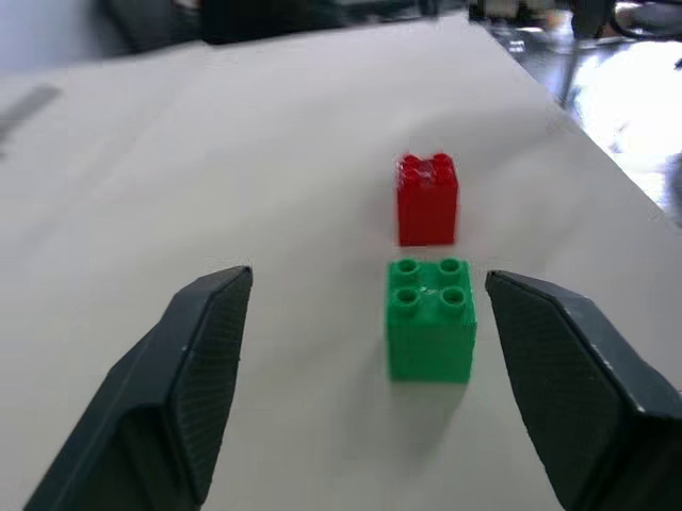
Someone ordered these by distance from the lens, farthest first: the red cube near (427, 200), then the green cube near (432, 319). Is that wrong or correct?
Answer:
correct
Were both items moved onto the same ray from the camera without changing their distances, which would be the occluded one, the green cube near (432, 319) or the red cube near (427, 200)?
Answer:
the red cube
